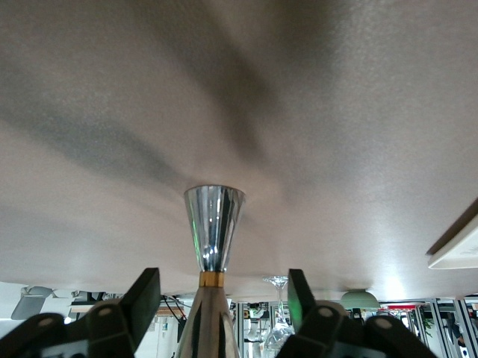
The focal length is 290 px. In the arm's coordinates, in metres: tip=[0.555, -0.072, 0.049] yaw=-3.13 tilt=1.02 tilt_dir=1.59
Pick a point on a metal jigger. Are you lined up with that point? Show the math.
Metal jigger: pixel (213, 205)
Going straight down, the gripper lands at: (223, 290)
Gap right in the picture ≈ -0.005 m
Gap up in the picture ≈ 0.019 m
Picture right, in the arm's axes = (cos(yaw), sin(yaw)) = (cos(-3.13), sin(-3.13)) = (-1.000, -0.012)
Picture up, in the arm's axes = (-sin(yaw), cos(yaw)) = (0.012, -1.000)
Move = gap right * picture right + gap up * picture up = -0.005 * (-1.000, -0.012) + 0.019 * (0.012, -1.000) = (0.005, -0.019) m
Goal = tip + move = (0.555, -0.072) + (0.005, -0.019) = (0.560, -0.091) m
Distance to move = sqrt(0.005^2 + (-0.019)^2) = 0.01965 m
Lined up (within 0.02 m)? 0.01965 < 0.02, so yes
